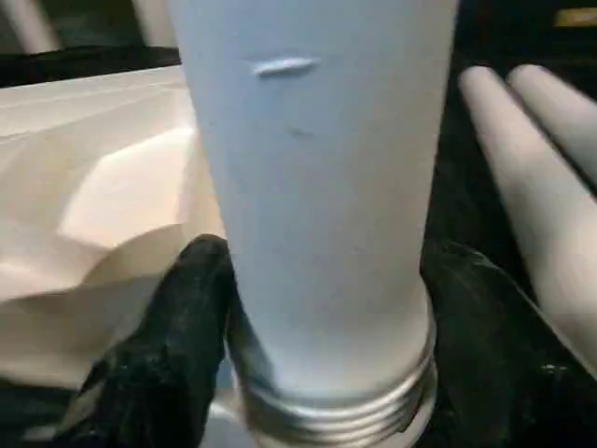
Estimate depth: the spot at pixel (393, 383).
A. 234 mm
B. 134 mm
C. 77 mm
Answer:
C
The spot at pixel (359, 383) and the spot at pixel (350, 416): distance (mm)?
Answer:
8 mm
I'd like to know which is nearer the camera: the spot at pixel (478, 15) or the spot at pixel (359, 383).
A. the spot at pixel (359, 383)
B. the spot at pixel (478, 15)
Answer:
A
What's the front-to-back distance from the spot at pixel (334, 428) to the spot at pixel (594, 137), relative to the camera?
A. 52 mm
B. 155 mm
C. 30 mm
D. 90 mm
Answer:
B
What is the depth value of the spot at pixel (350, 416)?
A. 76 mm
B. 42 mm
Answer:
A
